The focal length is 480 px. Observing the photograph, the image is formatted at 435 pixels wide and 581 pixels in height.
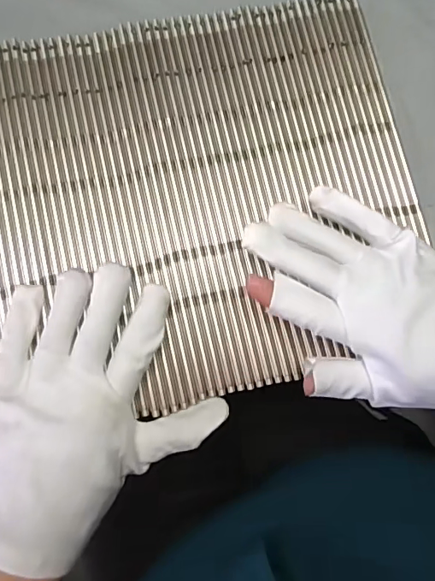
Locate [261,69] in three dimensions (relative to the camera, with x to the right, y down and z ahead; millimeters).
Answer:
(30, -154, 318)

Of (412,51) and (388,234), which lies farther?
(412,51)

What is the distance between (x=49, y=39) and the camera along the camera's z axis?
0.316m

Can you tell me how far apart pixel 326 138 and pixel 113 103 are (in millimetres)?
147

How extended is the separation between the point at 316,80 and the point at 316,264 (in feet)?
0.452

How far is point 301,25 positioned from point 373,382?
0.806 ft

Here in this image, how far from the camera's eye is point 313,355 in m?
0.281

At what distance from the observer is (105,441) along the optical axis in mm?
276

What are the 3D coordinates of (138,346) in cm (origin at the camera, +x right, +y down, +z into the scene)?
(-4.6, 3.2, 28.7)

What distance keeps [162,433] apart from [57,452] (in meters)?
0.060

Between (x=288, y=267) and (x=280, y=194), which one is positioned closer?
(x=288, y=267)

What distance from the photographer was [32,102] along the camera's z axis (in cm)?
31.3

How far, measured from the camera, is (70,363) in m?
0.286

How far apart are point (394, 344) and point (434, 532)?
8.8 cm

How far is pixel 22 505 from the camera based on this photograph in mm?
262

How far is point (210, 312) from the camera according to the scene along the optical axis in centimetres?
30.8

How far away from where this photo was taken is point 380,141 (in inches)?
12.42

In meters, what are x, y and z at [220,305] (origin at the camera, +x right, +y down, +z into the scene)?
(0.003, 0.009, 0.309)

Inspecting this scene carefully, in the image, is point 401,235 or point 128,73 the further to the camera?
point 128,73

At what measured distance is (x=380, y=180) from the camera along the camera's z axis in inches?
12.45

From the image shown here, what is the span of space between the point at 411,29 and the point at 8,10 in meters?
0.288
